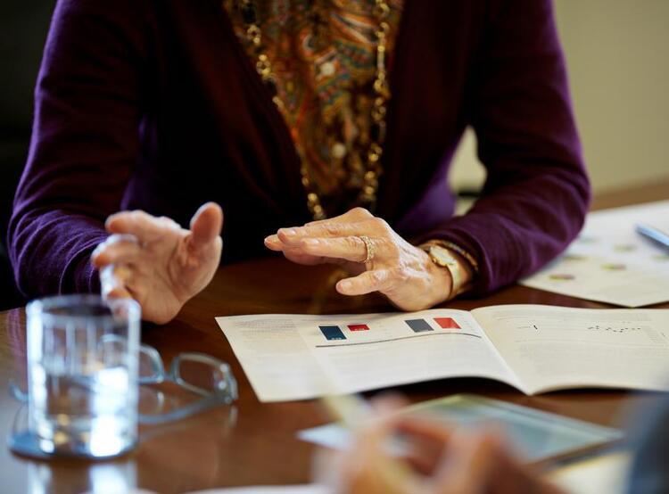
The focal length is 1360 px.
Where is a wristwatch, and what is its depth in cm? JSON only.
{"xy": [450, 265], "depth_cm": 119.8}
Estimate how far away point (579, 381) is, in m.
0.996
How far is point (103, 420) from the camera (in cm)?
85.7
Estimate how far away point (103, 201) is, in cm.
129.1
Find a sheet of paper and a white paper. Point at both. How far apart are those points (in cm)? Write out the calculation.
Sheet of paper: pixel (487, 413), depth ≈ 93.7 cm
White paper: pixel (358, 355), depth ≈ 102.5 cm
Difference across the image ≈ 9.3 cm
Depth difference = 102.5 − 93.7 = 8.8 cm
Straight-line distance = √(difference across the image² + depth difference²) = √(9.3² + 8.8²) = 12.8 cm
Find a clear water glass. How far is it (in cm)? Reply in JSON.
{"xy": [83, 375], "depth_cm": 84.2}
